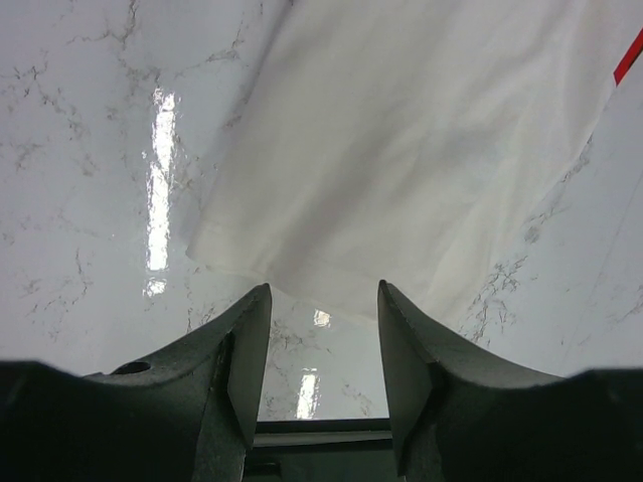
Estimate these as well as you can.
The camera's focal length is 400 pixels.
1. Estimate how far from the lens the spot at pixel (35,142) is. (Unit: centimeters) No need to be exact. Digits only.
20
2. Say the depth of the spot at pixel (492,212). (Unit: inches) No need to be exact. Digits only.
11
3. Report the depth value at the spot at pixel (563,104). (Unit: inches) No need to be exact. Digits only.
10
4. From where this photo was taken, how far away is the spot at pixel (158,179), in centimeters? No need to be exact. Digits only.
22
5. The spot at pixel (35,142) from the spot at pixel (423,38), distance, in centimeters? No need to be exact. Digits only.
22
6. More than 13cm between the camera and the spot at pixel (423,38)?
Yep
